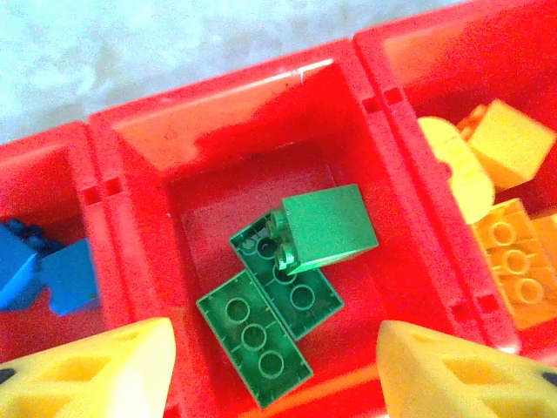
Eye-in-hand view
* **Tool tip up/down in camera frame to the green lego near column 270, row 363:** down
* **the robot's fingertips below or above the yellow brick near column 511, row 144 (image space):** below
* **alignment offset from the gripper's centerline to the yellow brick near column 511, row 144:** 128 mm to the right; 24 mm up
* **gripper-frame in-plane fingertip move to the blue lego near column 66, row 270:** 108 mm to the left; 32 mm down
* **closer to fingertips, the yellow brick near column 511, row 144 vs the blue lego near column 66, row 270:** the blue lego
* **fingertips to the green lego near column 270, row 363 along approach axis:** 54 mm
